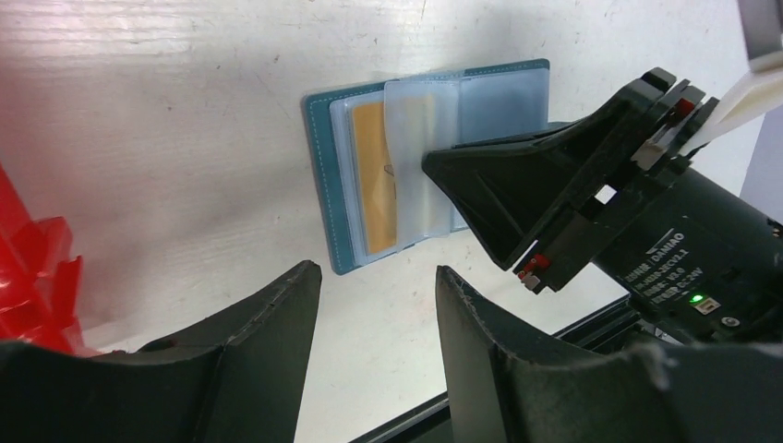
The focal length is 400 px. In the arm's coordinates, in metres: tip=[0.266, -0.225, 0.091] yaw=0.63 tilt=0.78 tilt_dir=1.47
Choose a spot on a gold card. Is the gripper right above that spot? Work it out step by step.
Gold card: at (376, 173)
Spot straight below the gripper: (296, 214)
Error right in the image ~ 0.049 m
Error up in the image ~ 0.018 m
Image right, in the arm's axes = (cos(yaw), sin(yaw)) = (cos(0.63), sin(0.63)) = (0.808, 0.589)
Image up, in the arm's axes = (-sin(yaw), cos(yaw)) = (-0.589, 0.808)
Move = error right * image right + error up * image up = 0.049 * (0.808, 0.589) + 0.018 * (-0.589, 0.808) = (0.029, 0.043) m
New position = tip + move = (0.266, -0.225) + (0.029, 0.043) = (0.295, -0.182) m
Length of the move = sqrt(0.029**2 + 0.043**2) = 0.052 m
Lined up (within 0.02 m)? 0.052 >= 0.02, so no
